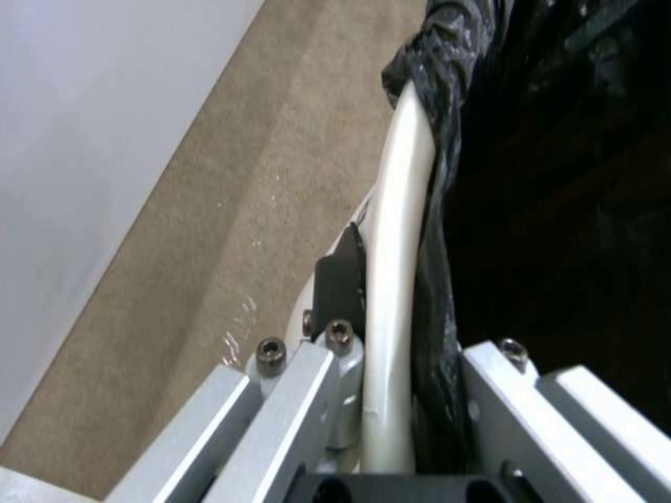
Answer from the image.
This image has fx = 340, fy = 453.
Is it more than 300 mm from the camera to the spot at pixel column 226, row 203? Write 1 for yes and 0 for no.
Answer: 1
am i right that the spot at pixel column 342, row 391 is further from camera than the spot at pixel column 103, row 453
Write 1 for yes and 0 for no.
Answer: 0
Let me know whether the spot at pixel column 154, row 205 is farther from the camera than 300 mm. Write 1 for yes and 0 for no.
Answer: 1
Compute the depth of the spot at pixel column 332, row 378 in camera coordinates. Answer in millimetres.
Answer: The camera is 86 mm from the spot at pixel column 332, row 378.
Based on this photo, what's the distance between the spot at pixel column 332, row 378 and the spot at pixel column 342, row 391? Answer in millimetres.
Answer: Around 7 mm.
Which one is deeper in the image, the spot at pixel column 284, row 415 or the spot at pixel column 358, row 38?
Answer: The spot at pixel column 358, row 38 is the more distant one.
